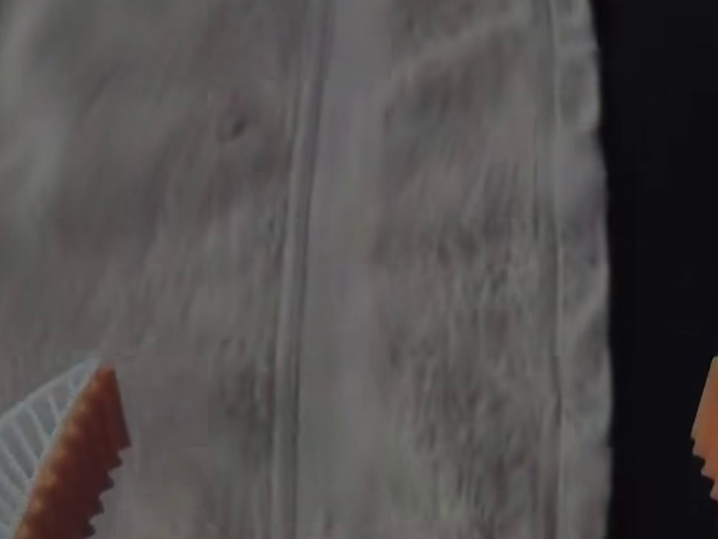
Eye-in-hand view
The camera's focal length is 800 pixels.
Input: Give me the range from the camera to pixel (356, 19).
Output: 243 millimetres
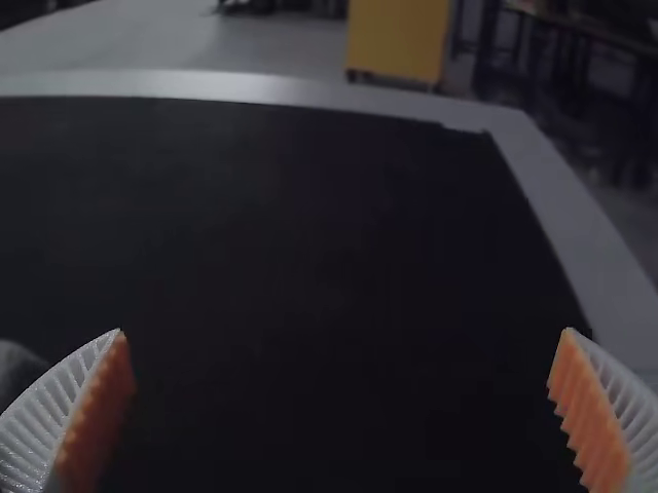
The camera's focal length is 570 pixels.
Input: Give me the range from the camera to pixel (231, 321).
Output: 418 millimetres
